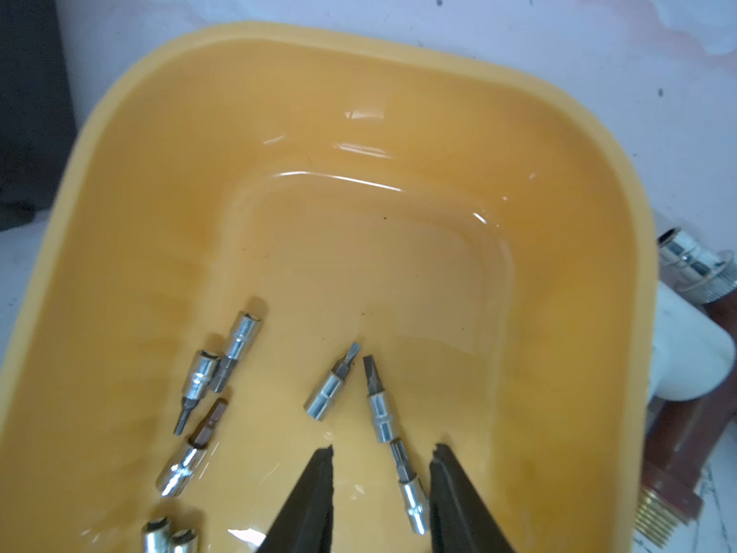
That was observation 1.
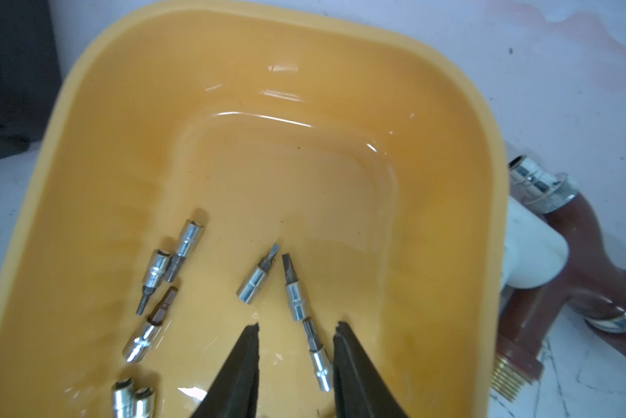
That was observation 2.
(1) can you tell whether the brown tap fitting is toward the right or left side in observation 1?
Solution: right
